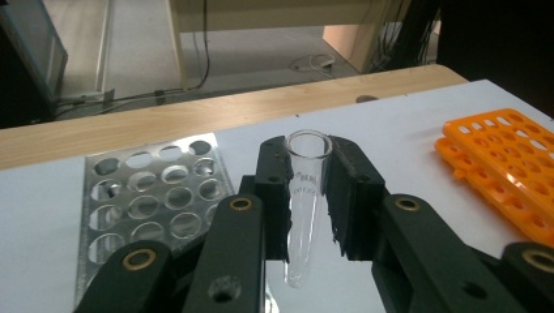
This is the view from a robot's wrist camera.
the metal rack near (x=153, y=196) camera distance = 20 centimeters.
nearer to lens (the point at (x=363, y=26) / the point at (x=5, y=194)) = The point at (x=5, y=194).
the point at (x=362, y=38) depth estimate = 169 centimeters.
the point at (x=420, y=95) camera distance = 46 centimeters.
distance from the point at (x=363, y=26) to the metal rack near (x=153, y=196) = 177 centimeters.
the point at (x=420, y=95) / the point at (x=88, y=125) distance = 50 centimeters.
